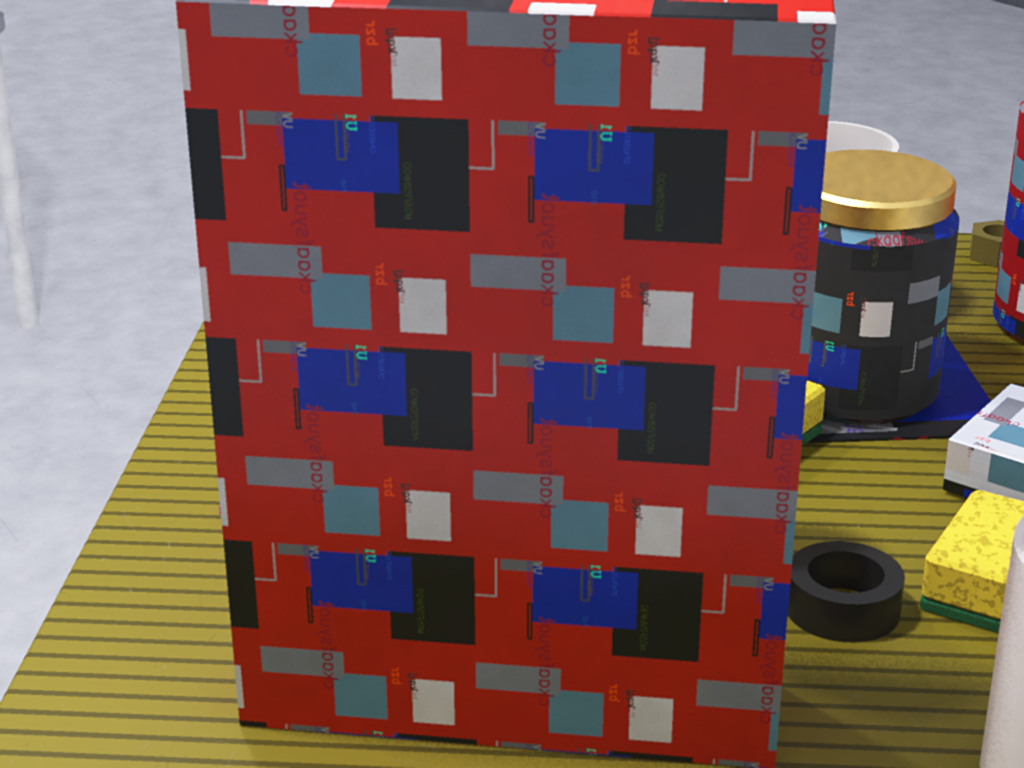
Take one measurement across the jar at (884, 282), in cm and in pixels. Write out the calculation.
Real span ~ 13.8 cm
Edge pixels: (873, 424), (895, 152)
Apparent span = sqrt((895 - 873)**2 + (424 - 152)**2) = 273 px
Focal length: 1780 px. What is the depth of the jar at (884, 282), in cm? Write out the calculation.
Distance = focal length * real span / apparent span = 1780 * 13.8 / 273 = 90.0 cm
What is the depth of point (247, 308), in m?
0.602
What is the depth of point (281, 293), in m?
0.598
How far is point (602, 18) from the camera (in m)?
0.542
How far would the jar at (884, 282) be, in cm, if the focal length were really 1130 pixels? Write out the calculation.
Distance = focal length * real span / apparent span = 1130 * 13.8 / 273 = 57.1 cm
